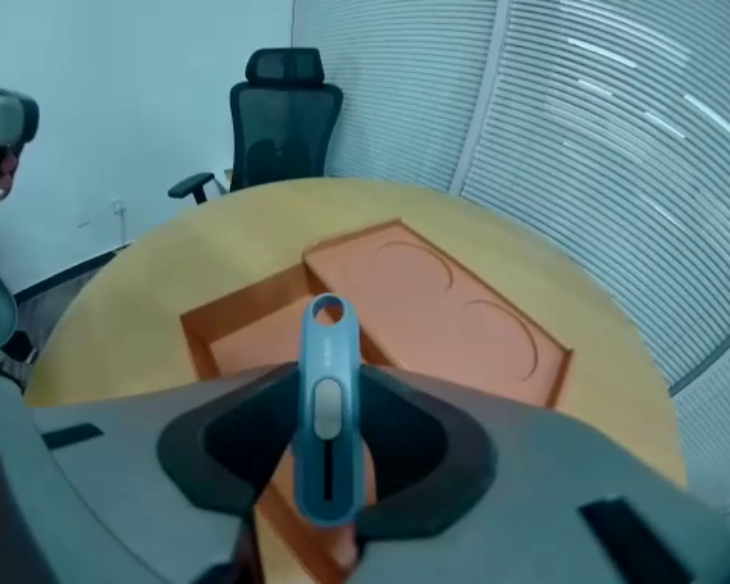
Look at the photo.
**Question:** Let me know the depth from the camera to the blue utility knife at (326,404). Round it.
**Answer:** about 10 centimetres

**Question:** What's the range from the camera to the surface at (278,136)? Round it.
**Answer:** about 83 centimetres

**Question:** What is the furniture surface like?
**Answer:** It is a round, light wood-coloured table in a room with blinds.

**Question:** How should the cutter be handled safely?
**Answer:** Keep the blade fully retracted and grip it by the handle.

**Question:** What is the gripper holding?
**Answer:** It is holding a blue utility knife with a grey slider.

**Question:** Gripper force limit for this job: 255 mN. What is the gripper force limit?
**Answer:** The gripper force limit is 255 mN.

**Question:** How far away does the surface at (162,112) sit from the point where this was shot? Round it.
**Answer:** about 74 centimetres

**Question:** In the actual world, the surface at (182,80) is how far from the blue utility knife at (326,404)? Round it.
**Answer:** about 163 centimetres

